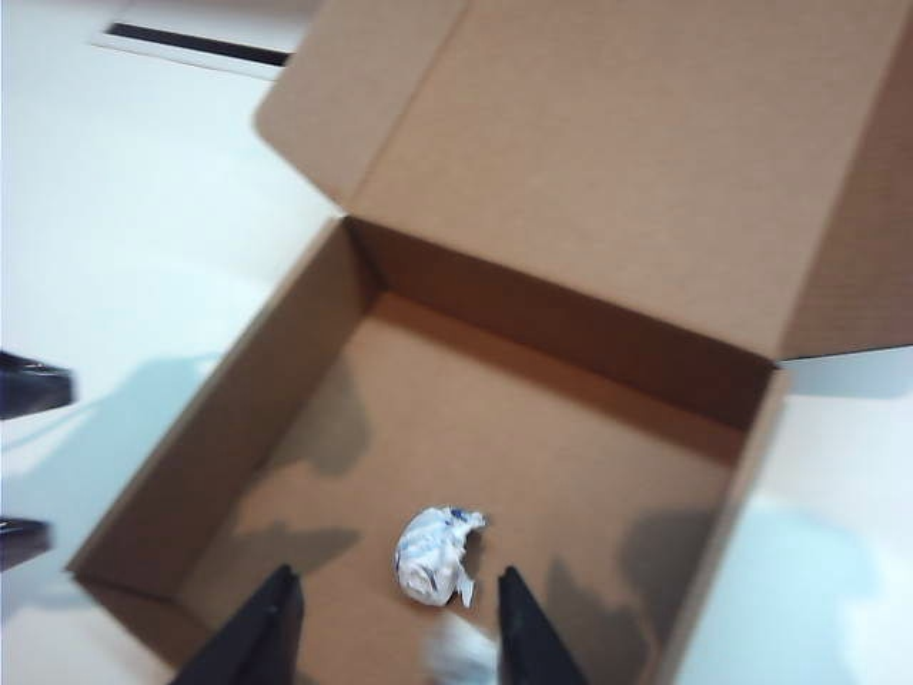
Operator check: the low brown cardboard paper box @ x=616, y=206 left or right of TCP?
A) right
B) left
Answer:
A
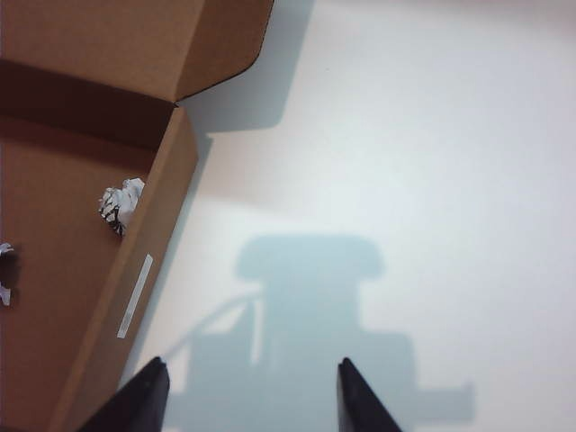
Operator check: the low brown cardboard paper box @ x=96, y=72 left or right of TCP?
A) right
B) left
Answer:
B
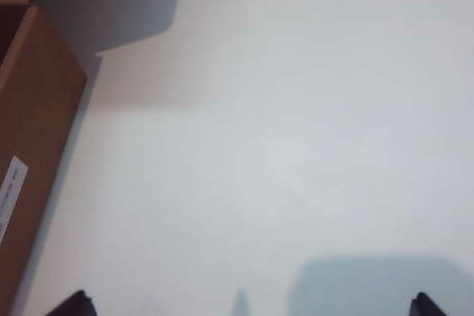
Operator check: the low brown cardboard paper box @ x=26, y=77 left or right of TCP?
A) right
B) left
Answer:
B
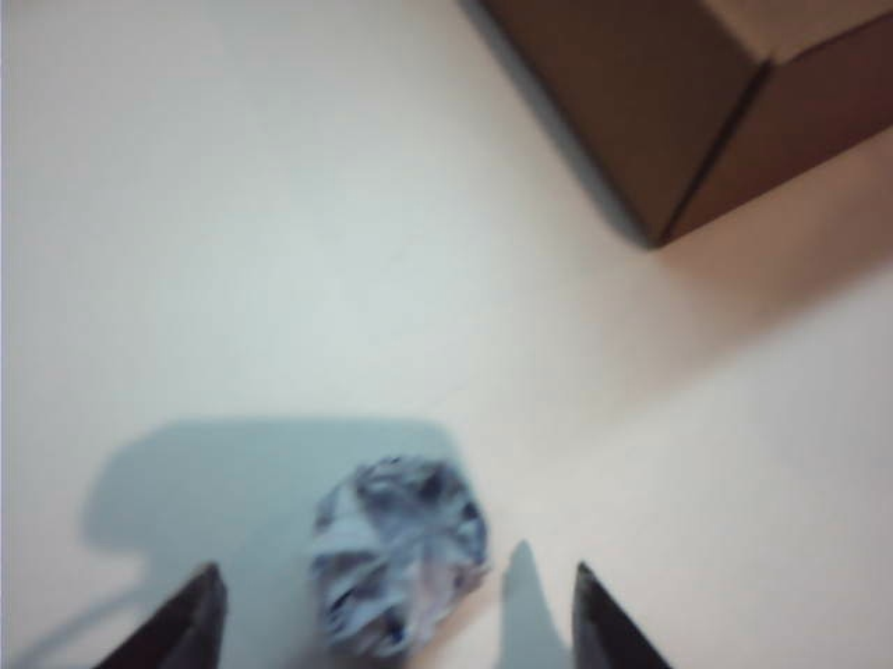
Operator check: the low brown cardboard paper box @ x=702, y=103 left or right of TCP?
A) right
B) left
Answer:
A
